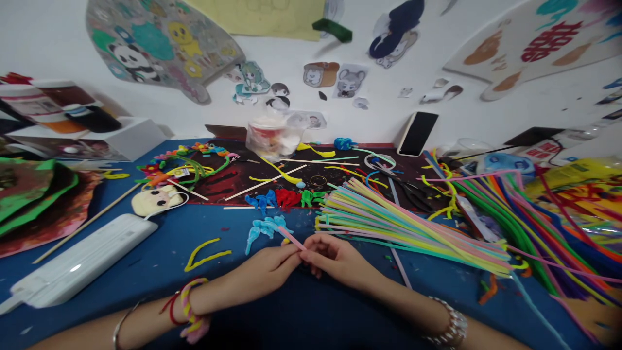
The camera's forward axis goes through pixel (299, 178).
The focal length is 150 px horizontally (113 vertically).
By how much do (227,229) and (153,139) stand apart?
0.47 meters

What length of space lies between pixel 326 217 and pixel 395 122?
18.05 inches

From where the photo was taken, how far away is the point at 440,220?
13.43 inches

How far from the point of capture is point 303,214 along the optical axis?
32.5 centimetres

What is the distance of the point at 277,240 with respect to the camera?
280 millimetres

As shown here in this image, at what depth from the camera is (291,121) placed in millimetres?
392

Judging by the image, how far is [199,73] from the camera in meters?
0.36

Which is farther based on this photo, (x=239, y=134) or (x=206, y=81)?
(x=239, y=134)

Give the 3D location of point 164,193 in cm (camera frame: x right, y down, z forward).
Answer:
(-27.7, 4.0, 31.6)

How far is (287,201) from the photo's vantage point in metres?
0.33

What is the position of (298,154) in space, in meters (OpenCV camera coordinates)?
(-0.002, -0.098, 0.467)

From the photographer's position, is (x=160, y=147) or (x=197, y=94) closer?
(x=197, y=94)

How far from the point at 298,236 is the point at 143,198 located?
1.045ft

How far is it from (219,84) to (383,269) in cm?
110.0

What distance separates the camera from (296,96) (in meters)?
0.42

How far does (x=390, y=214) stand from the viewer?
0.28m

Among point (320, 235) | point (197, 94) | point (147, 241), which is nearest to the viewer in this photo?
point (320, 235)

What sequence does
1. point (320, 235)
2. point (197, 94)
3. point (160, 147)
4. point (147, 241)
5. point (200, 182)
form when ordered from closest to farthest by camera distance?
point (320, 235)
point (147, 241)
point (200, 182)
point (197, 94)
point (160, 147)

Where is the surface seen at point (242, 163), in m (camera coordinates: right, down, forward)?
(-0.154, -0.056, 0.417)

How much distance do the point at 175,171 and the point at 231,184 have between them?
123mm

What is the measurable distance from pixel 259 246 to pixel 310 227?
0.339 feet

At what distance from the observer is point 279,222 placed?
30.1 cm
